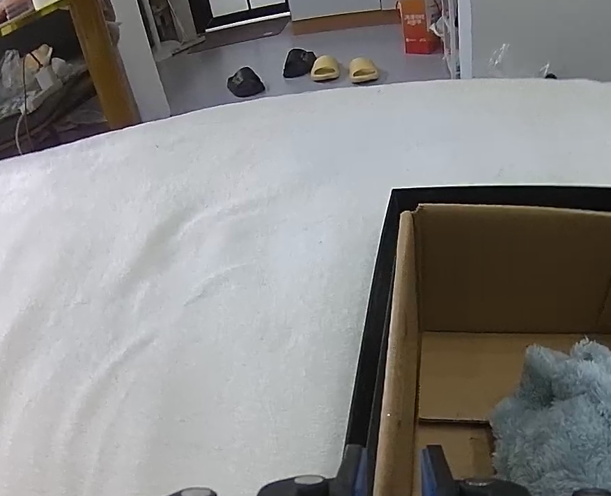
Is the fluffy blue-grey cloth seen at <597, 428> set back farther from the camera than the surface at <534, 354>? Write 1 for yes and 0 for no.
0
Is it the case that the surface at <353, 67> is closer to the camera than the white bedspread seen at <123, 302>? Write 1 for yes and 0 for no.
0
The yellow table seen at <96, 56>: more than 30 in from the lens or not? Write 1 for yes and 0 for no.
1
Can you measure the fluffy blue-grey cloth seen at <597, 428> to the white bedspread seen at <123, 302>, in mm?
377 mm
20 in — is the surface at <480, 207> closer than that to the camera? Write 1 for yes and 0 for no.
1
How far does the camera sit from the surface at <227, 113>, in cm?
70.0 cm
